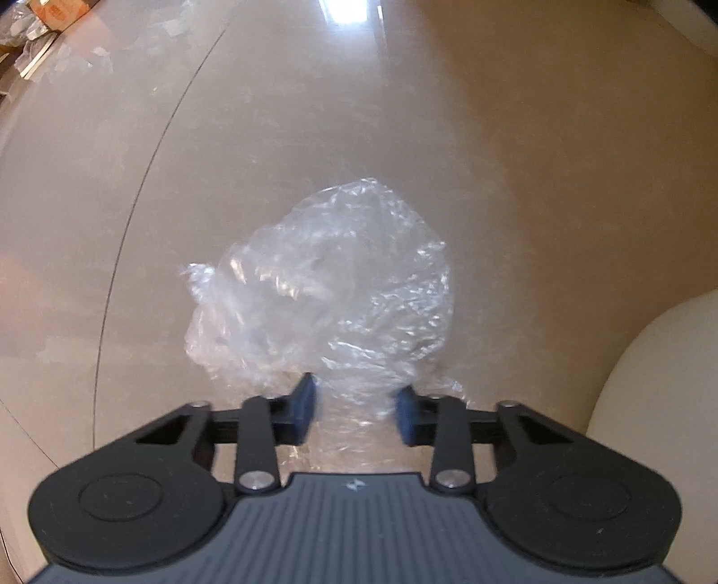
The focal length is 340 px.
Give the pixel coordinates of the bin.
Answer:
(659, 381)

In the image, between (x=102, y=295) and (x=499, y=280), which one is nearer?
(x=499, y=280)

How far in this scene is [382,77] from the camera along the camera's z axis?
245 millimetres

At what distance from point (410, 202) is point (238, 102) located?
19.4 cm

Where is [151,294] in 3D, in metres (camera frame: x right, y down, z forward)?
(-0.175, -0.008, 0.248)

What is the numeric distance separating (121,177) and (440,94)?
1.066ft

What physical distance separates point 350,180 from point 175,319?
0.174 m

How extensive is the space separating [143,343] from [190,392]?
0.063m

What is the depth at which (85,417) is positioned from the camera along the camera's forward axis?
0.813 ft

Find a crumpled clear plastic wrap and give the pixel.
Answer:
(322, 287)

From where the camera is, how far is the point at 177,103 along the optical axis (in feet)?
0.908

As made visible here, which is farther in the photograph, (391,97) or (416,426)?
(391,97)

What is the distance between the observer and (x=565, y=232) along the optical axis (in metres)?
0.209

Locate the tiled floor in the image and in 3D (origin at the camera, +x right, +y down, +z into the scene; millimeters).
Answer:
(516, 188), at (118, -85, 218)

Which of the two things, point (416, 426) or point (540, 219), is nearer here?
point (416, 426)

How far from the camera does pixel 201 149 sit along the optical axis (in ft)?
0.854

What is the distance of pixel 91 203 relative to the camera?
278 millimetres

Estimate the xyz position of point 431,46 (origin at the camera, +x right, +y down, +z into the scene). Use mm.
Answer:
(71, -245, 244)

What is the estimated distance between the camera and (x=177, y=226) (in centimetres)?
25.2

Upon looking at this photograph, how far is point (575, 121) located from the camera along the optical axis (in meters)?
0.217
